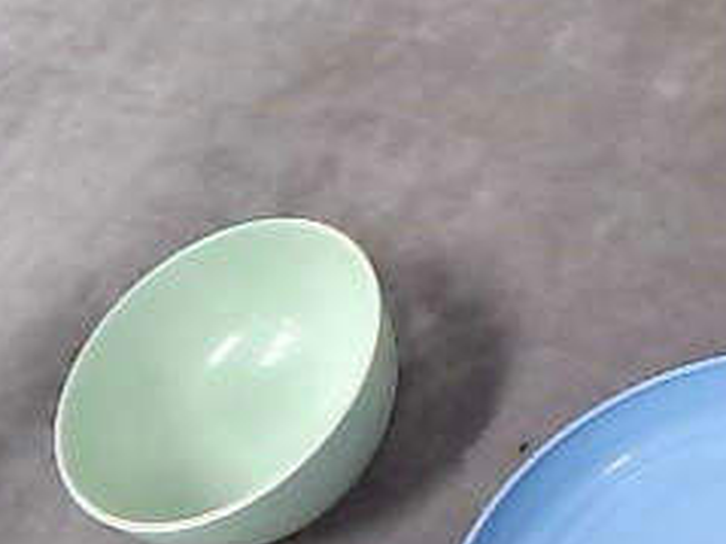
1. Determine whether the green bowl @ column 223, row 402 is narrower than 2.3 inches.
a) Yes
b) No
b
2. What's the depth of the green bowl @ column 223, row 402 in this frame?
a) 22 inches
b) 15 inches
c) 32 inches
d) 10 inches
a
